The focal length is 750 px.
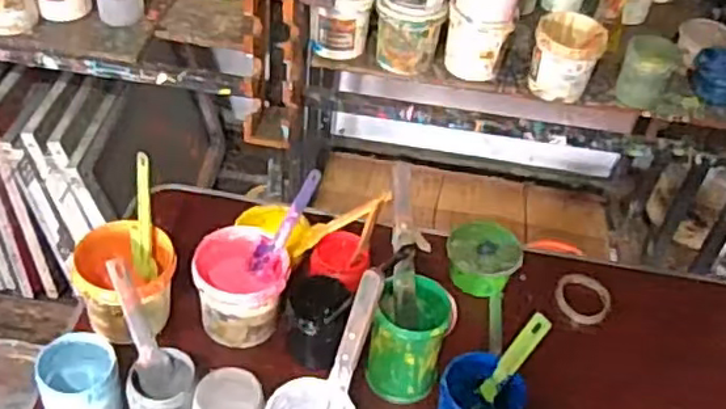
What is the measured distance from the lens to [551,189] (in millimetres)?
2057

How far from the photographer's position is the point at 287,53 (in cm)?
122.5

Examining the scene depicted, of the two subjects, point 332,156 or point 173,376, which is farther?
point 332,156

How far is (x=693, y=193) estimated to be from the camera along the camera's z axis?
169.4cm

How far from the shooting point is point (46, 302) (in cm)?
175.3

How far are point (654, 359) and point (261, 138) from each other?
733 millimetres

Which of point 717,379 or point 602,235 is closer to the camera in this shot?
point 717,379

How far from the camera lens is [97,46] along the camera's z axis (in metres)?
1.39

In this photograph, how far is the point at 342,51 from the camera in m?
1.41

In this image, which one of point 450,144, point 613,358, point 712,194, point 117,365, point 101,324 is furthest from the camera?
point 450,144

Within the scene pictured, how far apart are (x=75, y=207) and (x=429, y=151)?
1134 mm

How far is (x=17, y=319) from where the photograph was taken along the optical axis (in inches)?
68.07

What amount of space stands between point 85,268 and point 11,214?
0.68 metres

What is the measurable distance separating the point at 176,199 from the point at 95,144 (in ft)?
1.17

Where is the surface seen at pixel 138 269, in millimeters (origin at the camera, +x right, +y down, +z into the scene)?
(-306, 88, 1026)

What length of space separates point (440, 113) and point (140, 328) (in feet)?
2.31

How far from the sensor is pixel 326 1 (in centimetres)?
111.6

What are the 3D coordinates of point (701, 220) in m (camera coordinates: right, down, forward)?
(0.787, 0.038, 1.750)

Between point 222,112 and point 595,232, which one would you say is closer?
point 595,232

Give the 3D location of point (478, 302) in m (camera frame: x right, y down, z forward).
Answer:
(0.177, 0.149, 1.150)

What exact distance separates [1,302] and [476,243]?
1.17 meters

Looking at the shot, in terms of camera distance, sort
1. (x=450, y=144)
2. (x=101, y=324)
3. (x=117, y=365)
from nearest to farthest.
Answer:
(x=117, y=365) → (x=101, y=324) → (x=450, y=144)

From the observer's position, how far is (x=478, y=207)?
2.08m
